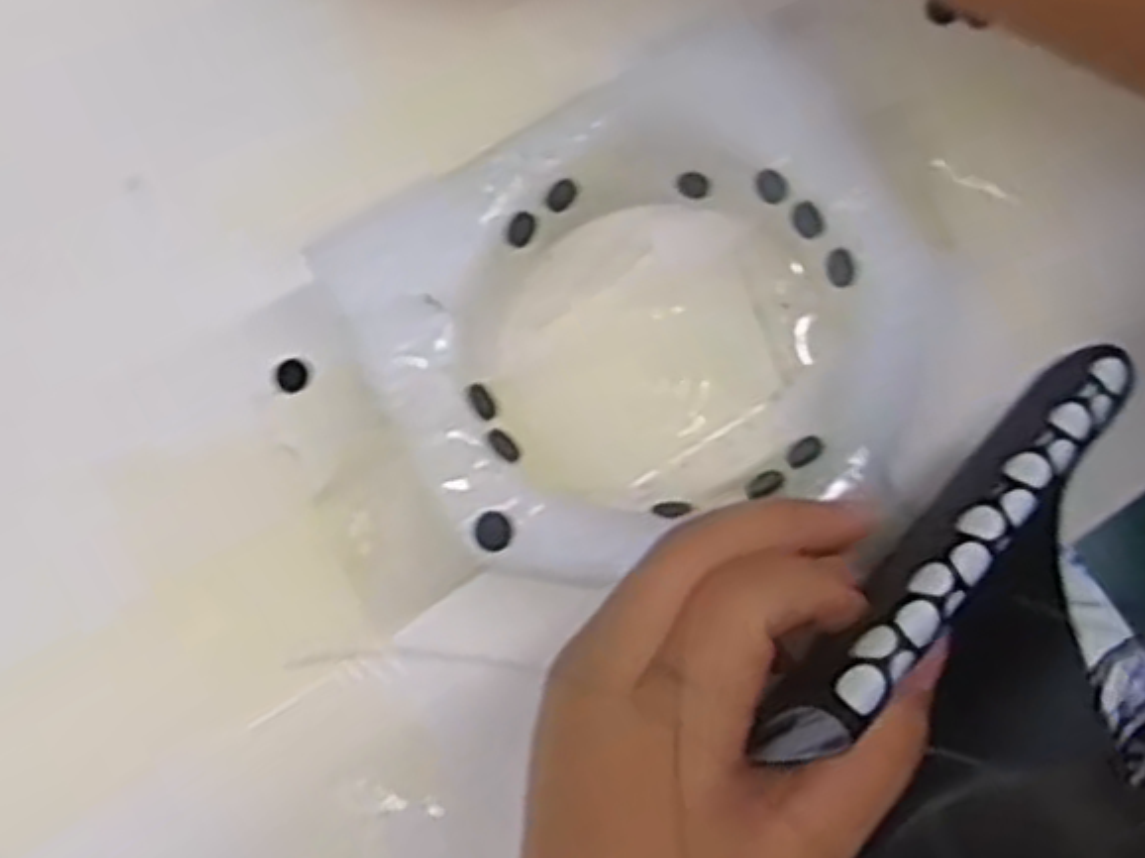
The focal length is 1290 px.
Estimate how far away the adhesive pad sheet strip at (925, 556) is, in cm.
27.3
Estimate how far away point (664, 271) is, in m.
0.33
